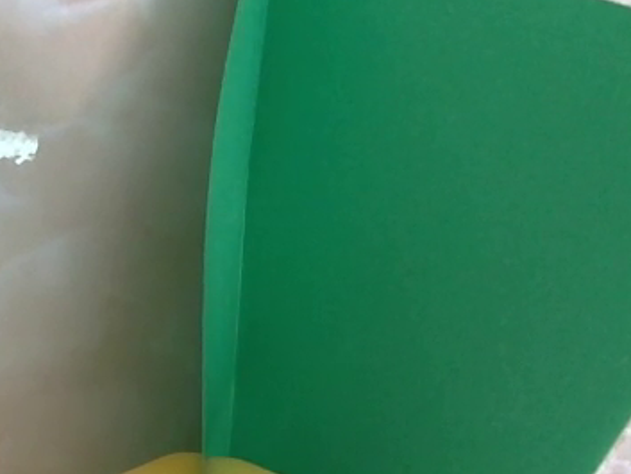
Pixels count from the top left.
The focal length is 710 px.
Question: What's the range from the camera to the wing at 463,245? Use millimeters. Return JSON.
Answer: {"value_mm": 99}

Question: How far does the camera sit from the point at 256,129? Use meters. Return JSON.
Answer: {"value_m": 0.105}

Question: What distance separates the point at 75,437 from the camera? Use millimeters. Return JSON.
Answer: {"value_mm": 91}

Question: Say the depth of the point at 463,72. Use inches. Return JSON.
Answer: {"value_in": 3.8}

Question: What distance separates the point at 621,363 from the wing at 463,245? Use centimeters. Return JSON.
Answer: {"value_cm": 2.5}

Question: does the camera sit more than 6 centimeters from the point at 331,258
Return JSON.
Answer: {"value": true}

